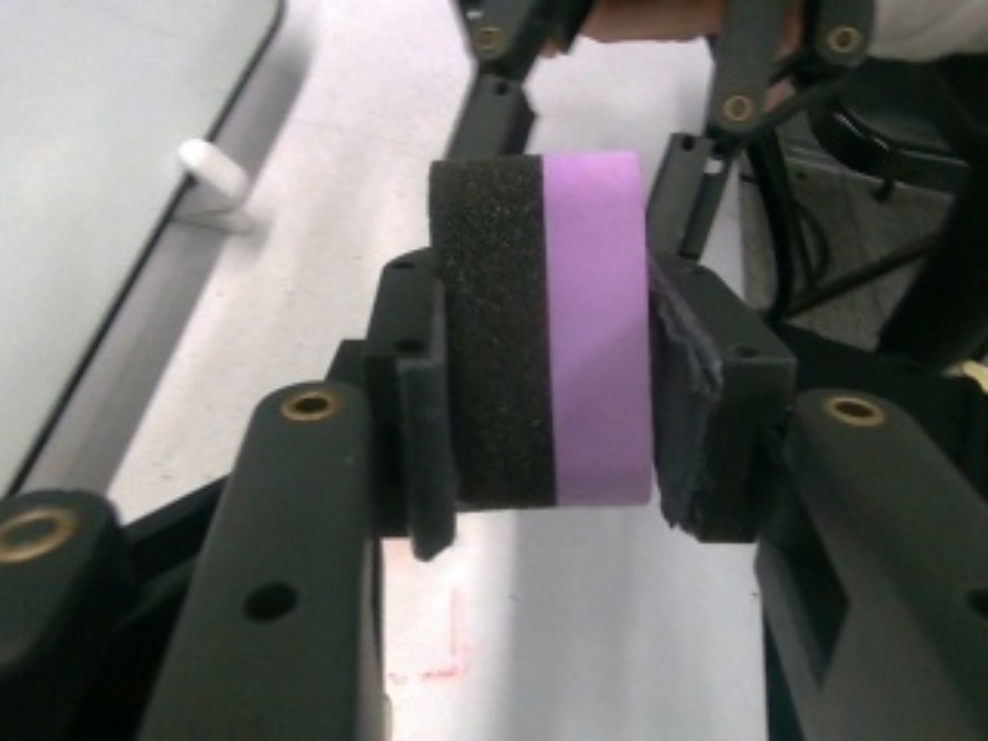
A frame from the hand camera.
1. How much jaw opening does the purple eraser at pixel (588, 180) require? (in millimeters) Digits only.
15
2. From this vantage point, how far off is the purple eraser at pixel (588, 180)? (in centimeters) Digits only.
10.1
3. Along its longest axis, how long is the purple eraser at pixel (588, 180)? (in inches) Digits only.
2.1
